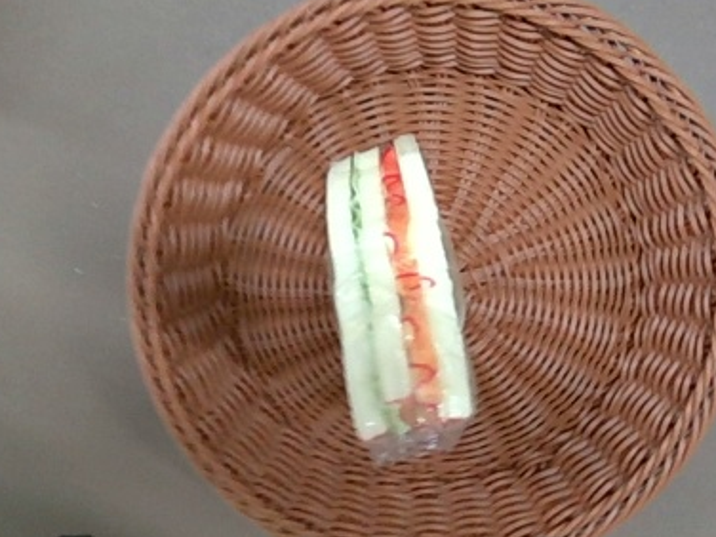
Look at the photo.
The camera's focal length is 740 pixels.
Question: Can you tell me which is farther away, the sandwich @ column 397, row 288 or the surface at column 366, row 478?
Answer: The surface at column 366, row 478.

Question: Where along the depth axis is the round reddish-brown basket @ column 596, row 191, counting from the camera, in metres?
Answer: ~0.375 metres.

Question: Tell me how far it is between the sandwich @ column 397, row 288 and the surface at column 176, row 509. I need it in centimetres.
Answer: ~22.0 centimetres.

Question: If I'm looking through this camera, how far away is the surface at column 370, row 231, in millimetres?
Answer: ~327 millimetres.

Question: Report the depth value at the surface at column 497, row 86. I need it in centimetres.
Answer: ~37.8 centimetres.

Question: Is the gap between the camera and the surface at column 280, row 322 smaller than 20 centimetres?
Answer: No.

